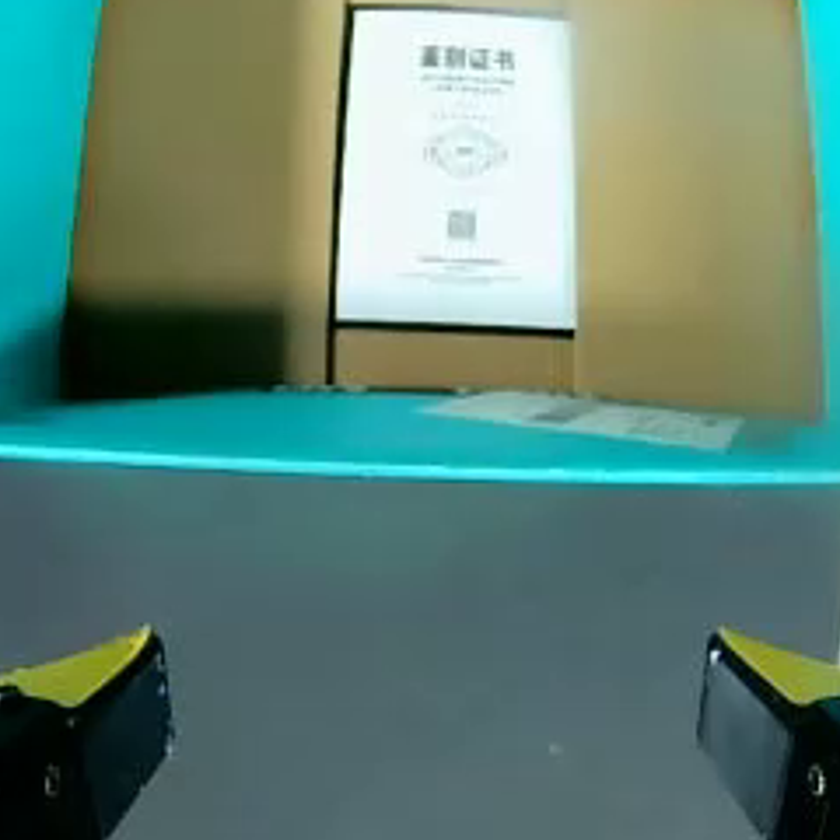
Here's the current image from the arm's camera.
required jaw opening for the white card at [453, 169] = 11.2 cm
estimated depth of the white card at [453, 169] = 34.6 cm
